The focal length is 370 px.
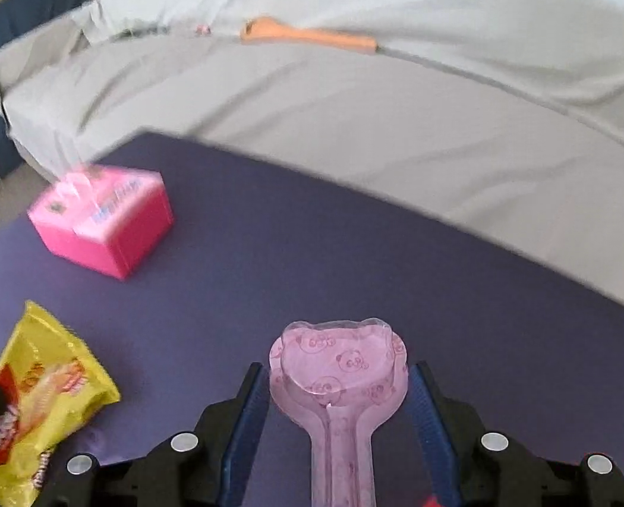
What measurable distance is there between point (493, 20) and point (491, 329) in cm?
70.5

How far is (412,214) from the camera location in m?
0.29

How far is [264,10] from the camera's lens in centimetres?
88.6

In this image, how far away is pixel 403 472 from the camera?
15.4cm

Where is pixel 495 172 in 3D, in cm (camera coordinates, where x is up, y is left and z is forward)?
(9.9, -21.5, 39.0)

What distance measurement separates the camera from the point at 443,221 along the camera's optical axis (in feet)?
0.94

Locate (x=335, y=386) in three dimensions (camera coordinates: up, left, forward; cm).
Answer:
(-4.5, -0.8, 12.0)

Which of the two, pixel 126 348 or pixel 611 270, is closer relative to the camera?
pixel 126 348

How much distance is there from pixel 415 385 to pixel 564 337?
0.17 metres

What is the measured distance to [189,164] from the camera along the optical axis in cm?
35.9

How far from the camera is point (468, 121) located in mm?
479

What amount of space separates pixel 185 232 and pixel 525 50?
729 mm

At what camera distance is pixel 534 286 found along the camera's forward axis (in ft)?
0.78

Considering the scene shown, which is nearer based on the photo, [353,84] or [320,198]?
[320,198]

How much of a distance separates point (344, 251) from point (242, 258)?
0.07 meters

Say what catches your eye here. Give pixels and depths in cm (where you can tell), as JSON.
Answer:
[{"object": "table cover", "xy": [337, 250], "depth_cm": 26.5}, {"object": "grey-covered sofa", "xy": [397, 90], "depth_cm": 55.0}, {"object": "pink tissue box", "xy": [106, 220], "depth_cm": 22.7}, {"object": "clear pink heart-shaped plastic pack", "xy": [337, 375]}]

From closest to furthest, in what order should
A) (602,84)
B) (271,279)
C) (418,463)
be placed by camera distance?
(418,463), (271,279), (602,84)

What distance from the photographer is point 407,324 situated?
0.22 meters
